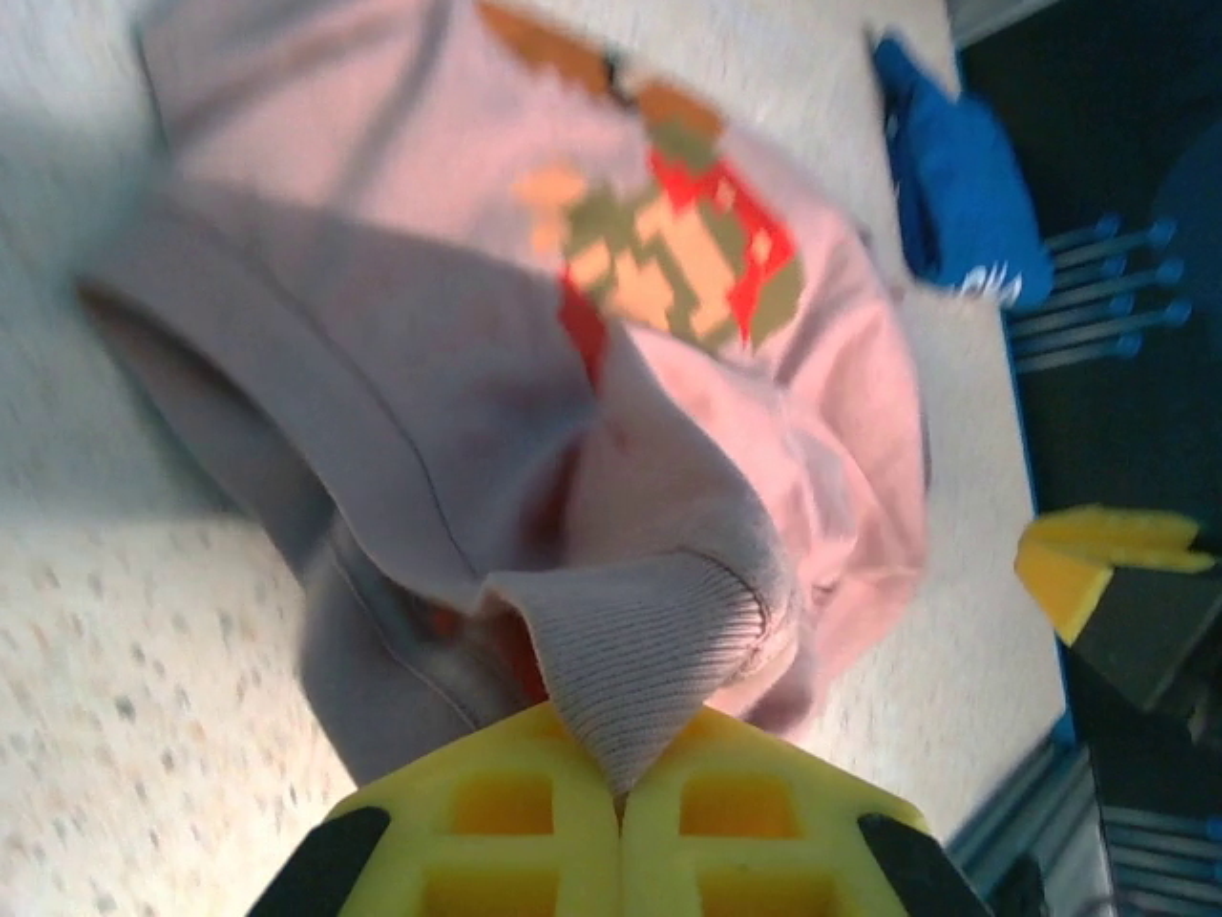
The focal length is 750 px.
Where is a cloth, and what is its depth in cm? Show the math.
Position in the image: (969, 234)
Opposite edges: (908, 54), (989, 291)
Span in pixels = sqrt((989 - 908)**2 + (291 - 54)**2) = 250 px
Physical span ~ 18.9 cm
Distance from the camera = focal length * physical span / span in pixels = 750 * 18.9 / 250 = 56.7 cm
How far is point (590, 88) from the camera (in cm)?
22.6
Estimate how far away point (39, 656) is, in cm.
15.5
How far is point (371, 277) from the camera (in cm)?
18.5
